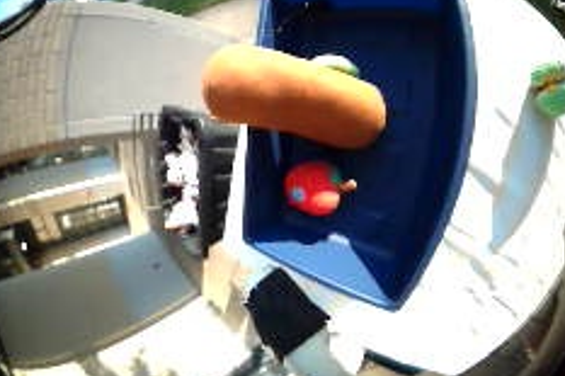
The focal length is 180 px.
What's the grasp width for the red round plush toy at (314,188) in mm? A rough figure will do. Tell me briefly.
Somewhere near 79 mm.
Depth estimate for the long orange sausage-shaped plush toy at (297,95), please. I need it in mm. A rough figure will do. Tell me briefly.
149 mm from the camera.
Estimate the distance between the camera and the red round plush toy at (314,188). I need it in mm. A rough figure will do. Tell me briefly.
It's about 224 mm away.
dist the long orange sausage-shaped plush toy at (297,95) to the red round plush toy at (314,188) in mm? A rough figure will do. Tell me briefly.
Roughly 116 mm.
